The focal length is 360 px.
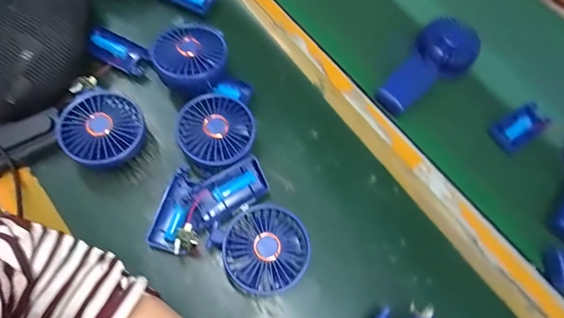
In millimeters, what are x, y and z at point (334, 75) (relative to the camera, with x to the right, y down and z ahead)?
(74, -117, 512)

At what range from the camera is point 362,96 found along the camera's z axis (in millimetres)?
499

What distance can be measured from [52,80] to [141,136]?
5.40 inches

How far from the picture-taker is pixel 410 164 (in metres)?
0.456

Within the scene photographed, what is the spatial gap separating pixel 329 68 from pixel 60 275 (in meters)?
0.403

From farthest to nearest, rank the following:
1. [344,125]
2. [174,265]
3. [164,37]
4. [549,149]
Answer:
[549,149], [344,125], [164,37], [174,265]

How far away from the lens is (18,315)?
0.265 meters

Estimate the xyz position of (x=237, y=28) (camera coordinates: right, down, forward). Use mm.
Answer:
(-62, -181, 501)

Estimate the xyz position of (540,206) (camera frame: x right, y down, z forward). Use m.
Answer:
(0.345, 0.063, 0.486)

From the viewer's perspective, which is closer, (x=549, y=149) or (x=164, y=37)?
(x=164, y=37)

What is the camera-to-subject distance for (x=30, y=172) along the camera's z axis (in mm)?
409

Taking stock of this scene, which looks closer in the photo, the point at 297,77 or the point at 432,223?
the point at 432,223

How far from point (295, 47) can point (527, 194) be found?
1.245ft

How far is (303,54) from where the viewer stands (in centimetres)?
51.4

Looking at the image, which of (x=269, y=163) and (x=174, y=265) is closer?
(x=174, y=265)

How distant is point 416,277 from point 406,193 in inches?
3.86

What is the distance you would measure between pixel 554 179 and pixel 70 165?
2.044ft

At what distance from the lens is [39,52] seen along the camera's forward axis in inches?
16.40

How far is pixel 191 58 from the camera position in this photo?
1.381 feet

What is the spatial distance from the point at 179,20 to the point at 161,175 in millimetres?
232

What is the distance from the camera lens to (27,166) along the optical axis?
0.406 metres

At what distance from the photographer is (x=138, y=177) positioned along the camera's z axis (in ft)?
1.376

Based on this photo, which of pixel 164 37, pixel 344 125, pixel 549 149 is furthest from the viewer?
pixel 549 149
